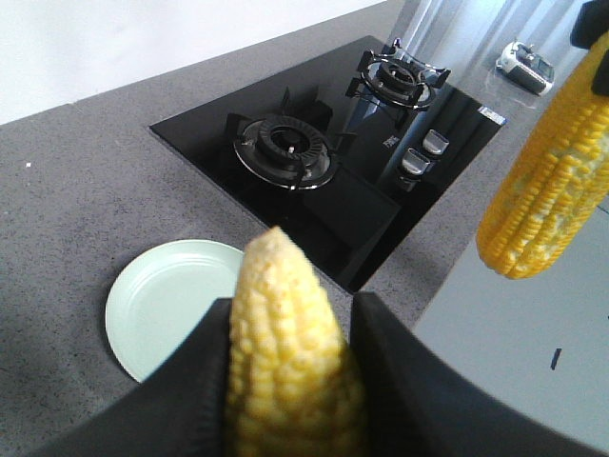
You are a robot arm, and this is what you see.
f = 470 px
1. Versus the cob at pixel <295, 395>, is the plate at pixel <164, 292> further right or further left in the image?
Left
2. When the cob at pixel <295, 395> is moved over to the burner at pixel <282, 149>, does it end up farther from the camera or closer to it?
Farther
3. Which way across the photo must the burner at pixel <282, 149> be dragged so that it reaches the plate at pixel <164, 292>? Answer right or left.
Left
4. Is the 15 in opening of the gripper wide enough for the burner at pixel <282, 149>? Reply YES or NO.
YES
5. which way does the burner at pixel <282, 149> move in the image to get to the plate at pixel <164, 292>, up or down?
Down
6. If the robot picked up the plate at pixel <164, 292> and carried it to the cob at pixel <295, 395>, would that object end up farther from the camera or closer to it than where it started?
Closer
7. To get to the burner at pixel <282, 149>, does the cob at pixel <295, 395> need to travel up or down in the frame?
Up
